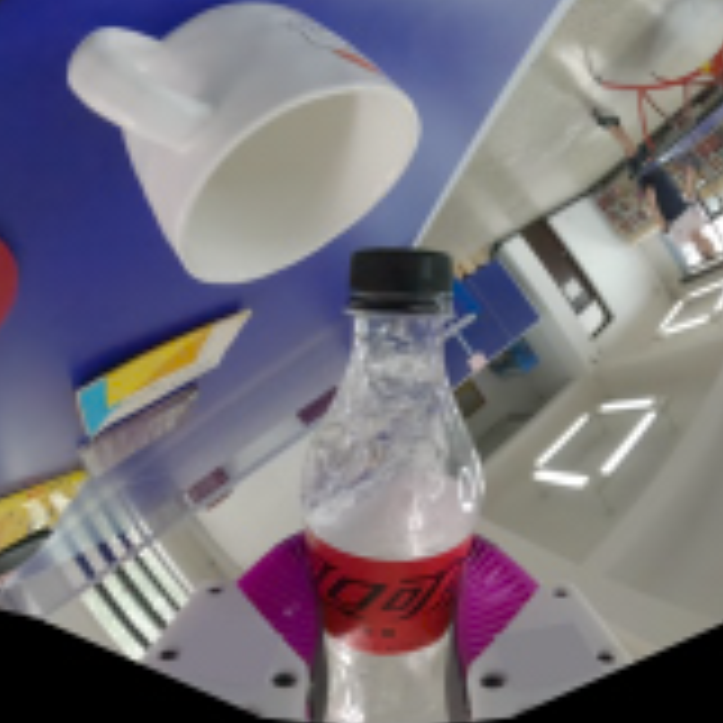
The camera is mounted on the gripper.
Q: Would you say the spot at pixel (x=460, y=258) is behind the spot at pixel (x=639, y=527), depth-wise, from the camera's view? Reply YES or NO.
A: YES.
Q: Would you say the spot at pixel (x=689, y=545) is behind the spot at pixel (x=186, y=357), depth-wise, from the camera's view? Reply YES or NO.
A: YES.
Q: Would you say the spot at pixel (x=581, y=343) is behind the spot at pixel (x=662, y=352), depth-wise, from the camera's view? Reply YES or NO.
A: YES.
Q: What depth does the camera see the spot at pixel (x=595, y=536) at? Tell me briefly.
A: Looks like 3.39 m.
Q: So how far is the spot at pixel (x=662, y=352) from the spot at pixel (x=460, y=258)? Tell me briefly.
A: roughly 3.56 m
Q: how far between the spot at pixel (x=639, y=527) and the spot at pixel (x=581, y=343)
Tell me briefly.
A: Somewhere around 4.73 m.
